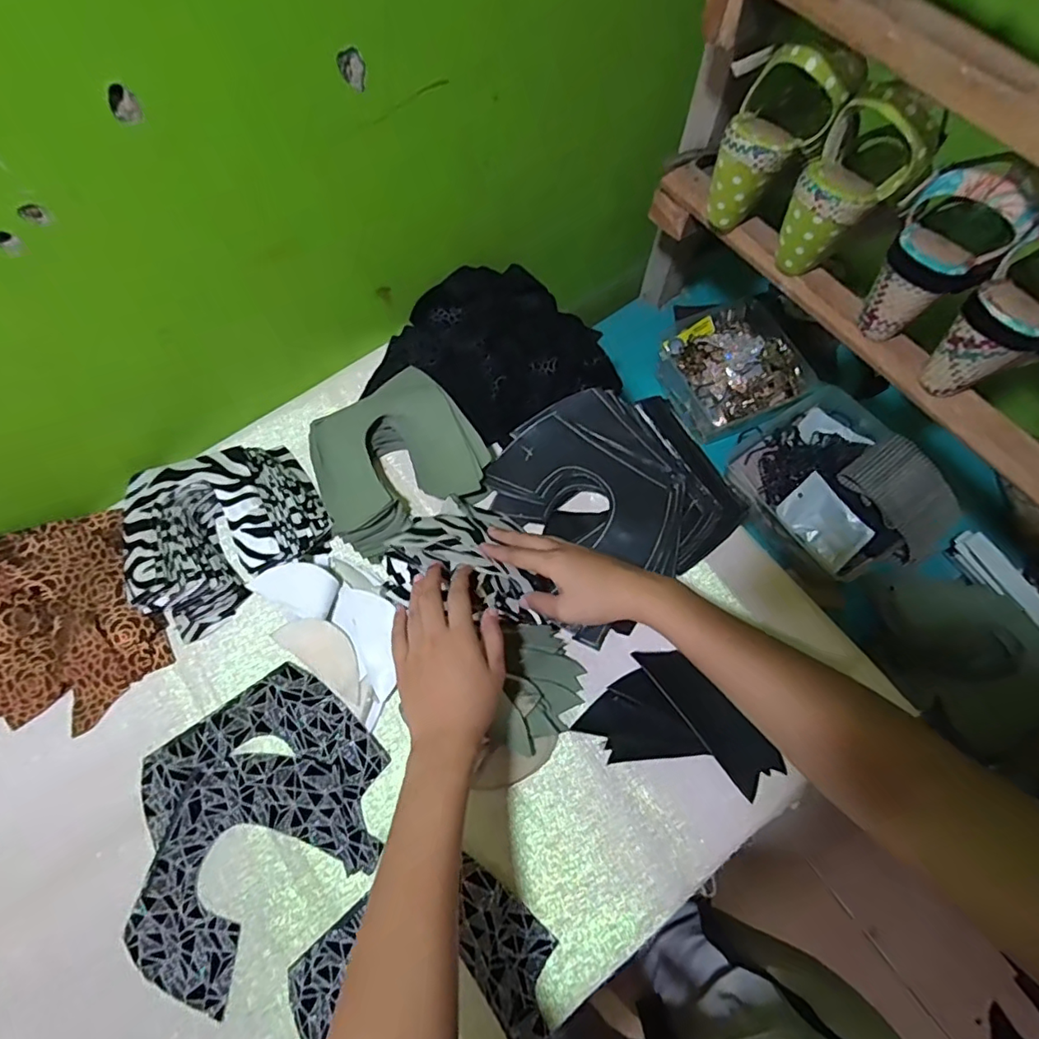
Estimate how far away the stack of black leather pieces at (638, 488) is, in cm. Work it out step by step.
Edge pixels: (510, 441), (743, 519)
Real size across the view ≈ 24.1 cm
Apparent size = √((743 − 510)² + (519 − 441)²) = 246 px
Focal length ≈ 560 px
Distance = focal length × real size ÷ apparent size = 560 × 24.1 ÷ 246 = 54.9 cm
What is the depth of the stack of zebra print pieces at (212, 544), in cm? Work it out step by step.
Edge pixels: (127, 597), (308, 475)
Real size across the view ≈ 21.0 cm
Apparent size = √((308 − 127)² + (597 − 475)²) = 218 px
Distance = focal length × real size ÷ apparent size = 560 × 21.0 ÷ 218 = 53.9 cm
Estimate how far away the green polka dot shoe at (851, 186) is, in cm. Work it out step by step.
Edge pixels: (909, 86), (789, 276)
Real size across the view ≈ 18.9 cm
Apparent size = √((909 − 789)² + (276 − 86)²) = 225 px
Distance = focal length × real size ÷ apparent size = 560 × 18.9 ÷ 225 = 47.0 cm
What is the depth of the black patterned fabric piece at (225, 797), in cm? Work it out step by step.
Edge pixels: (129, 954), (361, 724)
Real size across the view ≈ 27.4 cm
Apparent size = √((361 − 129)² + (954 − 724)²) = 327 px
Distance = focal length × real size ÷ apparent size = 560 × 27.4 ÷ 327 = 46.9 cm
